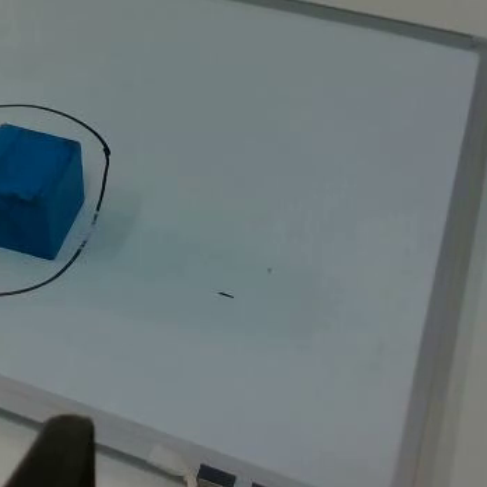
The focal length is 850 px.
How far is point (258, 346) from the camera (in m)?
0.446
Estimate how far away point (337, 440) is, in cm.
41.1
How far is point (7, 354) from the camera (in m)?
0.444
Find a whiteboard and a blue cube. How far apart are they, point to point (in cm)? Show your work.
Whiteboard: pixel (240, 311), depth ≈ 46.1 cm
Blue cube: pixel (25, 182), depth ≈ 45.1 cm
Gap in the image plane ≈ 13.4 cm
Depth gap = 46.1 - 45.1 = 1.0 cm
Distance = √(gap in the image plane² + depth gap²) = √(13.4² + 1.0²) = 13.4 cm
